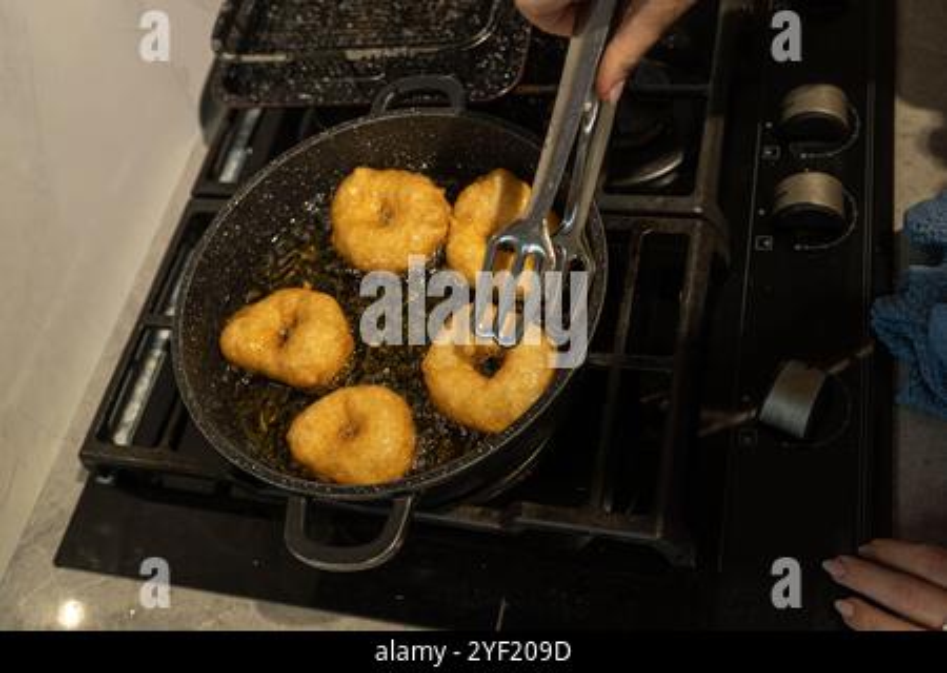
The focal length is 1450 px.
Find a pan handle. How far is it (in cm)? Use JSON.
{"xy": [346, 554], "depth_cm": 87.5}
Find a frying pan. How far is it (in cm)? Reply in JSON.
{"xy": [257, 232], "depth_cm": 106.2}
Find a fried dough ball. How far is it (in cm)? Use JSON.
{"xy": [291, 339], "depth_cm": 100.0}
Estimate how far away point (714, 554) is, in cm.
93.8
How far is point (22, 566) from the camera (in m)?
1.039
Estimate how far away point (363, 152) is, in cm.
106.8
